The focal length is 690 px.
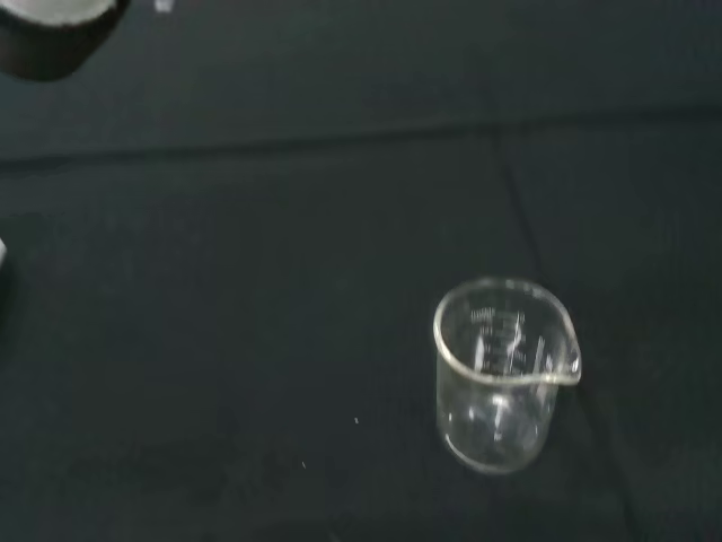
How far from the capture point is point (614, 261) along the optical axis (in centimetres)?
48.7

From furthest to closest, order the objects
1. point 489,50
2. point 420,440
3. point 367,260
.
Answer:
point 489,50, point 367,260, point 420,440

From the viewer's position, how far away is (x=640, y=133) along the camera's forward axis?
0.585 m

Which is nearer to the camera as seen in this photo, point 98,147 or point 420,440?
point 420,440

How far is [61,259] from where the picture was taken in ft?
1.663

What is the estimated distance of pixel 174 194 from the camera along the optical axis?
0.553m

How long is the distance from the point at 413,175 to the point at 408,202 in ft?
0.109

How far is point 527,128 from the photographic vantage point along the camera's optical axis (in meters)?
0.597

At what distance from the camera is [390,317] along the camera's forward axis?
459 millimetres

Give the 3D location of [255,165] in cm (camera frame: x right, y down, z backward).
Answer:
(-9.1, -8.9, -57.6)

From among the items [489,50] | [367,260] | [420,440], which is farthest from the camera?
[489,50]

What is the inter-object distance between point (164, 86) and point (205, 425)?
1.246 feet

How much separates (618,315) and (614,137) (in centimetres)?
19.8

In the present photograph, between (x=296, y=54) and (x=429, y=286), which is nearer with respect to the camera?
(x=429, y=286)

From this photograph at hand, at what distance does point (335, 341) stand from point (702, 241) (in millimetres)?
273

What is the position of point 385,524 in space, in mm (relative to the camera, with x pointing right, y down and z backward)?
(11, 133, -364)

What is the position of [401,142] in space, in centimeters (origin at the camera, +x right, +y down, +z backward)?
(3.1, -11.1, -58.9)

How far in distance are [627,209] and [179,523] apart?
379mm

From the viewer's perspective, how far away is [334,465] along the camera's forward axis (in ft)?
1.271

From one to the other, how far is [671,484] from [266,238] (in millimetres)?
309

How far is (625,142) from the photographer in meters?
0.577

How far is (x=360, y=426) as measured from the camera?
404mm

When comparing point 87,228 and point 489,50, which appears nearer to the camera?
point 87,228
